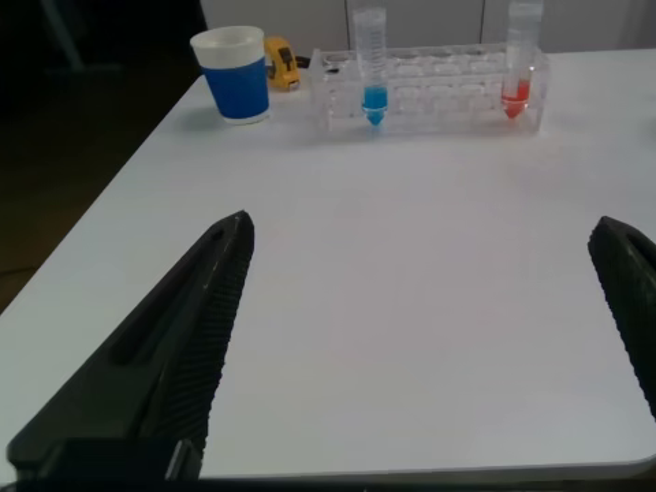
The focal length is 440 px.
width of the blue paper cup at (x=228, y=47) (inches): 2.5
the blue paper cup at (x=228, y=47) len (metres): 0.106
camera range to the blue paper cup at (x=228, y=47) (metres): 0.450
